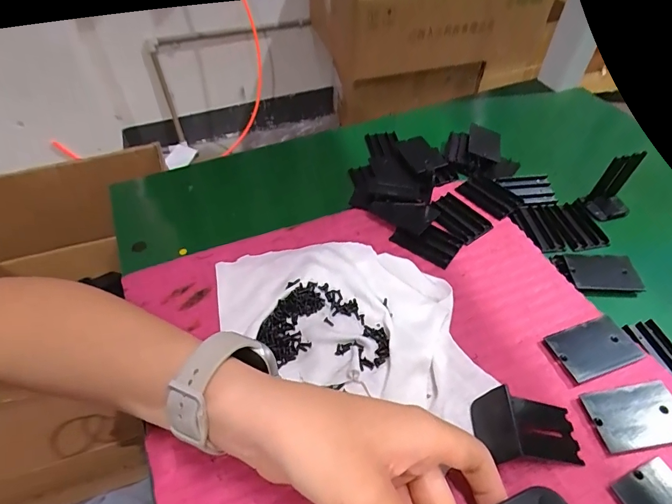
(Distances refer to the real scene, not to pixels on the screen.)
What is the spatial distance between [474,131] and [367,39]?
0.778 metres

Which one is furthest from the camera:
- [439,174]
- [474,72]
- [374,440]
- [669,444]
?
[474,72]

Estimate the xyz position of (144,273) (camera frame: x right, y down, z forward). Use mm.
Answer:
(-157, 17, 338)

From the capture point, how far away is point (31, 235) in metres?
0.948

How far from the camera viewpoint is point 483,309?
12.40 inches

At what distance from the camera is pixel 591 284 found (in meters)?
0.327

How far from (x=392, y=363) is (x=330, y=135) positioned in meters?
0.347

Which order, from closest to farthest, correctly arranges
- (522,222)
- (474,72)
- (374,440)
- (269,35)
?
(374,440)
(522,222)
(269,35)
(474,72)

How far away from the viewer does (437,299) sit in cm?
31.4

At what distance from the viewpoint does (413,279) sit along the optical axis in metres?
0.318

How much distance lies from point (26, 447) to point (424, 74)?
4.468 feet

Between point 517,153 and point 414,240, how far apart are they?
1.044 ft

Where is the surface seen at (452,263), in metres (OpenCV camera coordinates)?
(0.096, 0.009, 0.339)

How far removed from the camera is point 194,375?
0.681ft

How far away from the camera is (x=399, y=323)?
0.975ft

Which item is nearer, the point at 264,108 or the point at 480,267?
the point at 480,267

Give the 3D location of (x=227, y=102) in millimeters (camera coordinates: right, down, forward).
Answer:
(-379, -519, 1435)

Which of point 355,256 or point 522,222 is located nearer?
point 355,256

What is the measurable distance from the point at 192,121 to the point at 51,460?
1.094 meters

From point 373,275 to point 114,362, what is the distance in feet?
0.609

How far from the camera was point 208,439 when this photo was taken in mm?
209

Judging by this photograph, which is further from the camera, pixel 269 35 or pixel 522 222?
pixel 269 35

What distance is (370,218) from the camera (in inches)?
14.72
